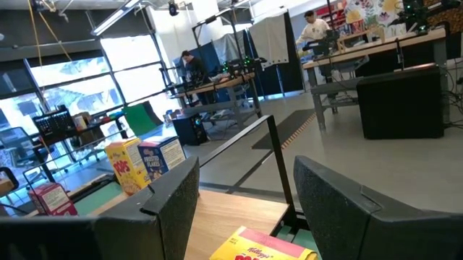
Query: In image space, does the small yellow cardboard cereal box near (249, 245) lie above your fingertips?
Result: No
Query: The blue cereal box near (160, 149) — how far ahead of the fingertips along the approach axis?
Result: 253 mm
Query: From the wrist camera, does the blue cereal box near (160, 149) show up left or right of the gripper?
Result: Left
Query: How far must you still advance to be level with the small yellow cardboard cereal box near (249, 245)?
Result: 48 mm
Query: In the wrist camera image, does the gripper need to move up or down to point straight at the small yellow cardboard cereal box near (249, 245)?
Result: Down
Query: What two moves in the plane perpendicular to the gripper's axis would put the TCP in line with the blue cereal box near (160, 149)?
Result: Left: 127 mm; down: 107 mm
